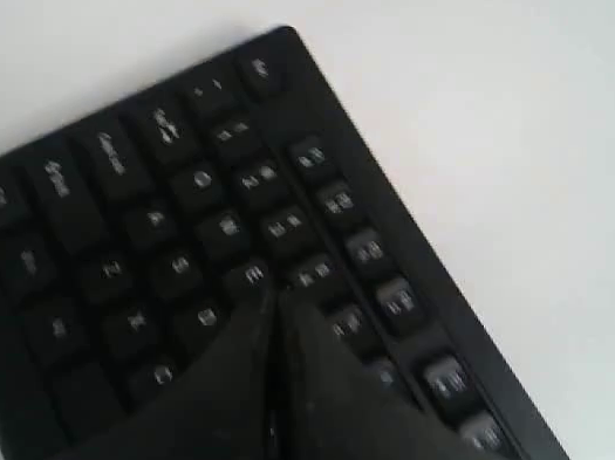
[request] Measure how far the keyboard located at (x=100, y=248) is from the gripper's fingertips. Report lengths in inches. Roughly is fine.
[reply] 3 in
